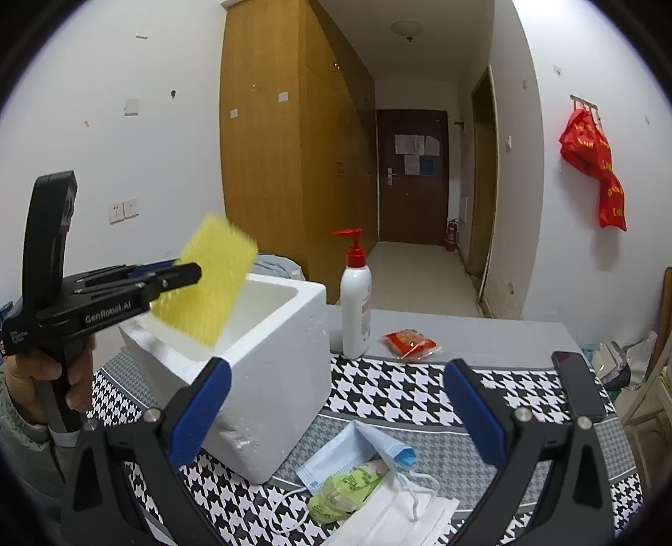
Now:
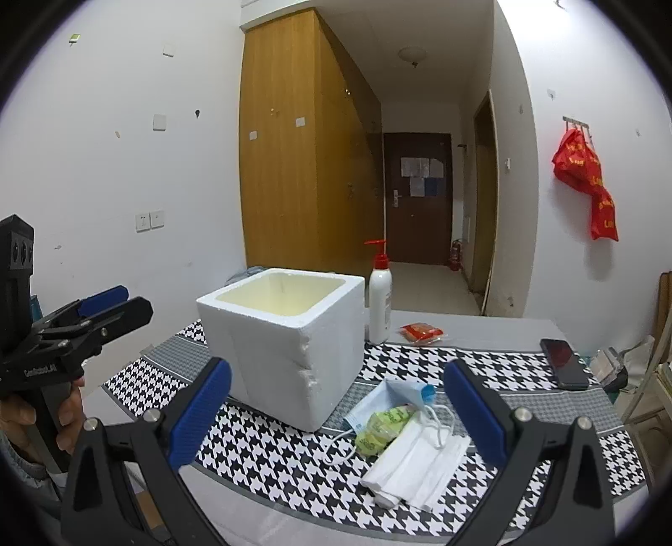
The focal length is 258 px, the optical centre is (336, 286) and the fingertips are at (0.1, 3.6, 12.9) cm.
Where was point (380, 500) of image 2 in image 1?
out of view
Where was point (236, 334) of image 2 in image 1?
[155, 373]
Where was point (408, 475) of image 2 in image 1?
out of view
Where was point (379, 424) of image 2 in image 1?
[334, 495]
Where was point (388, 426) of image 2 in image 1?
[346, 498]
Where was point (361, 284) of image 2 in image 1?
[319, 296]
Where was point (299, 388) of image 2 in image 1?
[229, 446]
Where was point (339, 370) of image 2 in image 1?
[288, 413]
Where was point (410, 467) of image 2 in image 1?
[375, 542]
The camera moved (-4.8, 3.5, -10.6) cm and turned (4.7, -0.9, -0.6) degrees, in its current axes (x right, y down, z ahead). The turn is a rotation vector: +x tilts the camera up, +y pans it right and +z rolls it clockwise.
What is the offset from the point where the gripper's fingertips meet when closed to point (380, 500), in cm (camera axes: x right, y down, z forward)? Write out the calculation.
Match in image 1: out of view, so can't triangulate
Depth by eye ≈ 18.7 cm
Right of the camera ≈ 4.4 cm
Down from the camera ≈ 21.4 cm
Offset = (right, down, depth) − fingertips = (4.4, 21.4, 18.7) − (0.1, 3.6, 12.9) = (4.3, 17.8, 5.8) cm
Would the fingertips close on that exact spot? no
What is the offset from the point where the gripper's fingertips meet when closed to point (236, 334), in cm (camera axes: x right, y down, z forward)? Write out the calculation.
Match in image 1: (155, 373)
Lens distortion: too large to triangulate
Depth by eye ≈ 28.3 cm
Right of the camera ≈ -11.8 cm
Down from the camera ≈ 5.7 cm
Offset = (right, down, depth) − fingertips = (-11.8, 5.7, 28.3) − (0.1, 3.6, 12.9) = (-11.9, 2.1, 15.4) cm
Would the fingertips close on that exact spot? no
